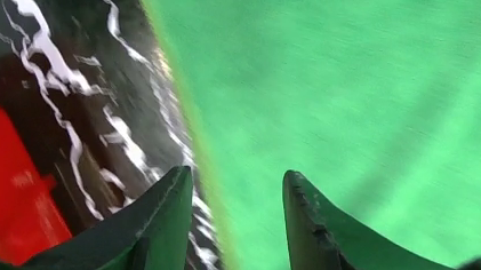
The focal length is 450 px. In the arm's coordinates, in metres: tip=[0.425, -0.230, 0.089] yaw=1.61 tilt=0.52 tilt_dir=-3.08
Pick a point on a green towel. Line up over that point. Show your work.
Green towel: at (392, 39)
Spot straight below the gripper: (241, 111)
Offset right in the picture ≈ 0.066 m
Offset up in the picture ≈ 0.036 m
Picture right, in the arm's axes = (cos(yaw), sin(yaw)) = (cos(1.61), sin(1.61)) = (-0.039, 0.999)
Picture up, in the arm's axes = (-sin(yaw), cos(yaw)) = (-0.999, -0.039)
Move = offset right × picture right + offset up × picture up = 0.066 × (-0.039, 0.999) + 0.036 × (-0.999, -0.039) = (-0.039, 0.065) m
New position = tip + move = (0.425, -0.230) + (-0.039, 0.065) = (0.386, -0.165) m
Distance to move = √((-0.039)² + 0.065²) = 0.076 m
Lined up before moving (within 0.02 m)? 0.076 ≥ 0.02, so no
